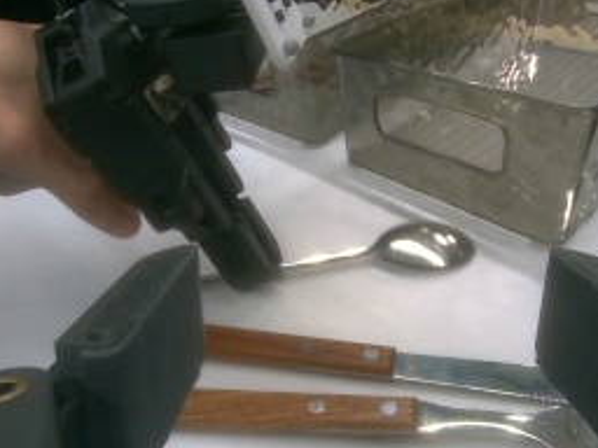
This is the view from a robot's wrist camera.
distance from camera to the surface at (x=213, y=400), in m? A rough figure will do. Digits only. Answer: 0.20
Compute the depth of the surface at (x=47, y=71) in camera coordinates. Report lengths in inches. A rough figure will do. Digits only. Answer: 7
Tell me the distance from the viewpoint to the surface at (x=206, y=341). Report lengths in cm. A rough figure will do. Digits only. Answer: 23
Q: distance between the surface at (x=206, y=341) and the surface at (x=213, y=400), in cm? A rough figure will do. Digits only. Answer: 3
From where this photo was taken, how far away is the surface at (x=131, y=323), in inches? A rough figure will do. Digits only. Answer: 3
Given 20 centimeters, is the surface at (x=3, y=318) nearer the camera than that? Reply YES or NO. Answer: NO
